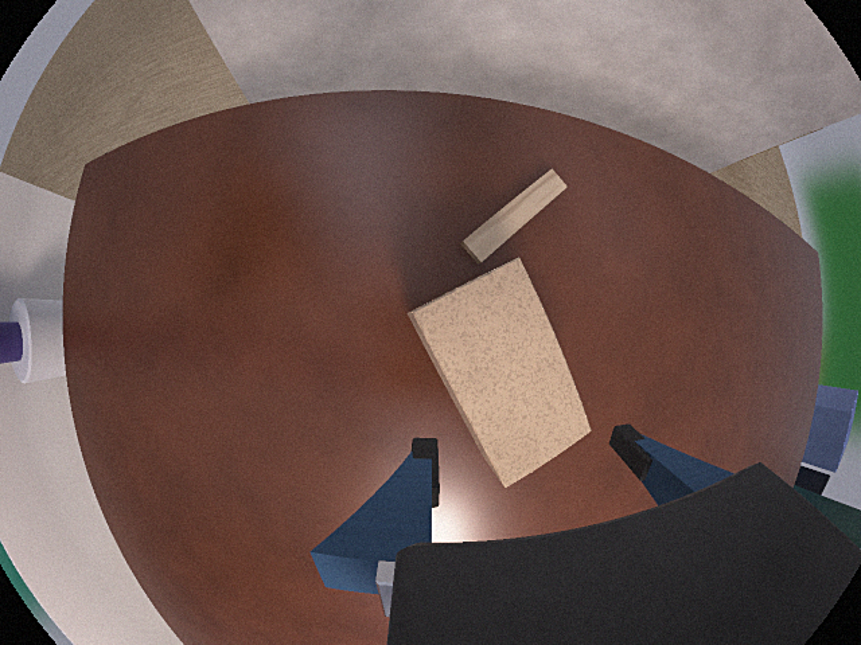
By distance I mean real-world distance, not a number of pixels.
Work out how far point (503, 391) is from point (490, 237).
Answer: 9 cm
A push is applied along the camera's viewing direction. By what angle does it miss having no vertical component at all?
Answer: 83°
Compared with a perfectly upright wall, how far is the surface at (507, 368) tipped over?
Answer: 90°
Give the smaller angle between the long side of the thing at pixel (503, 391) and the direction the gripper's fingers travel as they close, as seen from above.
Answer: 62°
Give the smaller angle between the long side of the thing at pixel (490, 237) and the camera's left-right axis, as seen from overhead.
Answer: 42°
